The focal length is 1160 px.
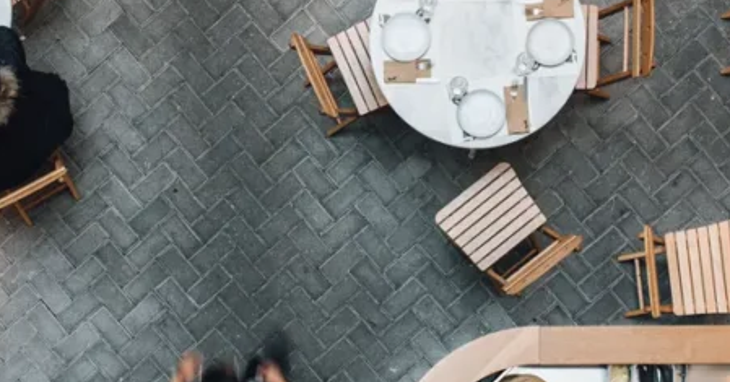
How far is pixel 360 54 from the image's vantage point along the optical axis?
244 inches

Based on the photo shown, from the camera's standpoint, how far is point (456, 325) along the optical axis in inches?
254

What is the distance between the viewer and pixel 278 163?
651 centimetres

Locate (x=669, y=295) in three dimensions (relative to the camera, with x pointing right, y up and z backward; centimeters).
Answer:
(171, -59, -659)

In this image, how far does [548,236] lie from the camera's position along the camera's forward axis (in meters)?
6.56

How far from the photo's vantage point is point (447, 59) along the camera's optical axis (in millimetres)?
5792

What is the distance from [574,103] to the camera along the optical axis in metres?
6.66

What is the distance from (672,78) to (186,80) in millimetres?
2768

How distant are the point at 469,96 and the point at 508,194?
664mm

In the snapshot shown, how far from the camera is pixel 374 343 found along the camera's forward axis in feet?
21.0

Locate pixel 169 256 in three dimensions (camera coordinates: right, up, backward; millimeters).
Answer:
(-1090, -363, -6404)

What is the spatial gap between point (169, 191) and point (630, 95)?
267cm

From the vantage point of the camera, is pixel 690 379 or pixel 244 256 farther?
pixel 244 256

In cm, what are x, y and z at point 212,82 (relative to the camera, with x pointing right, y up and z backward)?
(-87, 62, -654)

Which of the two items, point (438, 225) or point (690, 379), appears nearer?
point (690, 379)

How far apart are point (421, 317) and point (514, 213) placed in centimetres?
80

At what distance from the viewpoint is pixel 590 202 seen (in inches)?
260

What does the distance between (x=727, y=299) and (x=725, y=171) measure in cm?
92

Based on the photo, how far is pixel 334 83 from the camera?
664cm

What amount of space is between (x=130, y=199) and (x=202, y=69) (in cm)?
84

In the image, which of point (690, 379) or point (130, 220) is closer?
point (690, 379)
